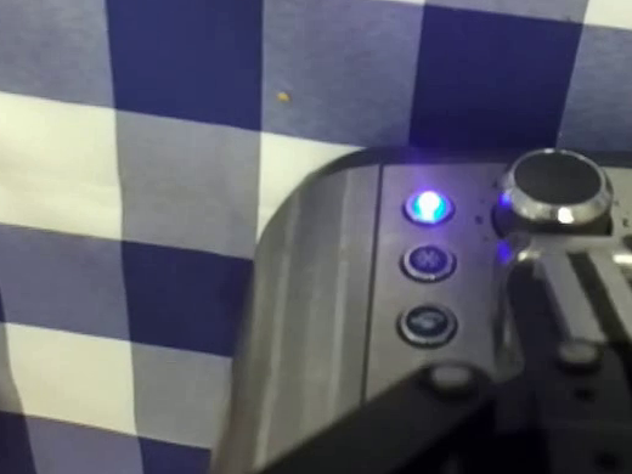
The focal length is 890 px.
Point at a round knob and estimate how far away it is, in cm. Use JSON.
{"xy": [558, 195], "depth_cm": 19.0}
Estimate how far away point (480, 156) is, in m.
0.223
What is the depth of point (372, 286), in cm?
19.0
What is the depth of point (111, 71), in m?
0.236
